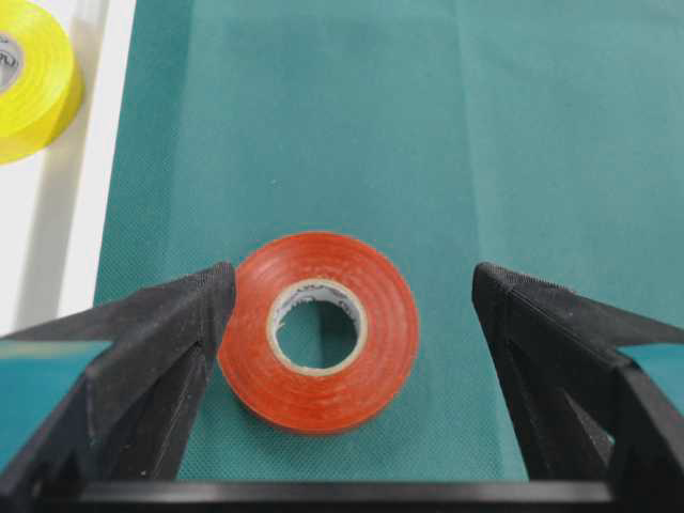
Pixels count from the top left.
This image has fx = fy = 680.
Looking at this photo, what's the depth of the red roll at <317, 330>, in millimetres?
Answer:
It's 259 millimetres away.
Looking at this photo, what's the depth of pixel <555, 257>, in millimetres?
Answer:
It's 276 millimetres away.
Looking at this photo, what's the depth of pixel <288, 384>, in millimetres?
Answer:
It's 231 millimetres away.
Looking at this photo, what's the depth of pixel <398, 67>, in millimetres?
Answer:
It's 310 millimetres away.
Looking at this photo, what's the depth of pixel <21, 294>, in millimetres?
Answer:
It's 260 millimetres away.
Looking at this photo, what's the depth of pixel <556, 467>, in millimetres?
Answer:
It's 123 millimetres away.
